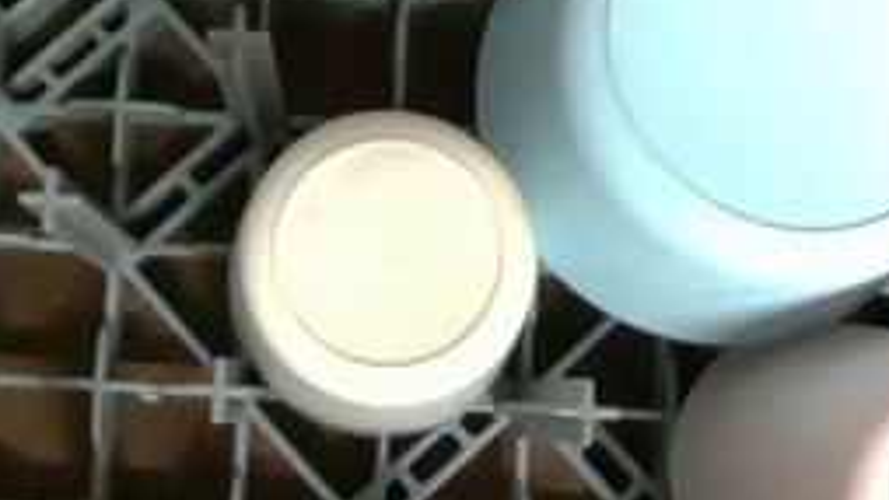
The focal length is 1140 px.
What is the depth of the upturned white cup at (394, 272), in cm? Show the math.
Physical size ~ 6.0 cm
Opposite edges: (232, 272), (537, 272)
Size in the image = 537 - 232 = 305 px
Distance = focal length * physical size / size in the image = 1140 * 6.0 / 305 = 22.4 cm
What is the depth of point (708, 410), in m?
0.284
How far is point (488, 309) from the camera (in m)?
0.220
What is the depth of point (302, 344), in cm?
21.9
